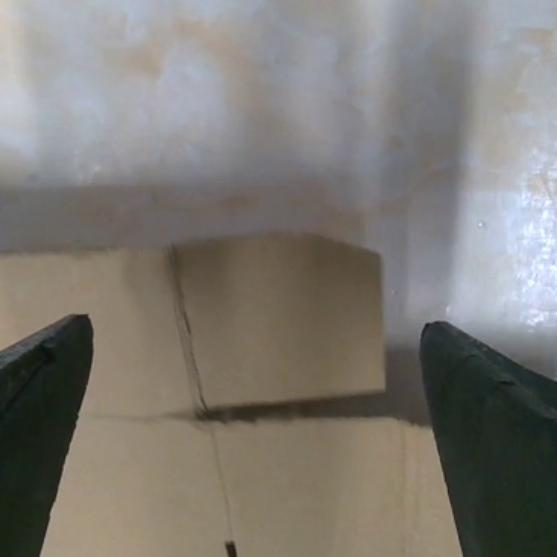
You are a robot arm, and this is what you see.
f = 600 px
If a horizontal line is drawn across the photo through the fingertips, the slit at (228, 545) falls below it.
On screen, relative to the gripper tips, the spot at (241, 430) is lower.
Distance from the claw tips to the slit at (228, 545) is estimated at 11 centimetres.
